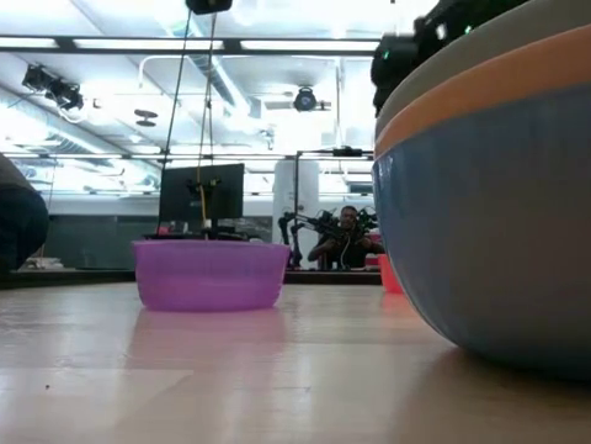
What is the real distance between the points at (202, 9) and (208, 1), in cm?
1.3
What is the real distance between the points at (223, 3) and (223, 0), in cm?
0.3
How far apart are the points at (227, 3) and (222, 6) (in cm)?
0.9
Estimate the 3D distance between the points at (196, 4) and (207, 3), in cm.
2.8
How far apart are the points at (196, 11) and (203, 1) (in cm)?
2.6
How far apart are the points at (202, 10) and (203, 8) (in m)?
0.007
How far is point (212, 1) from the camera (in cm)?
51.4
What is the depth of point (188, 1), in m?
0.49
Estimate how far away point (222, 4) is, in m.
0.53
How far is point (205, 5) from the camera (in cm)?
51.2
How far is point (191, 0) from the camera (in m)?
0.49
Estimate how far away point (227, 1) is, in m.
0.53
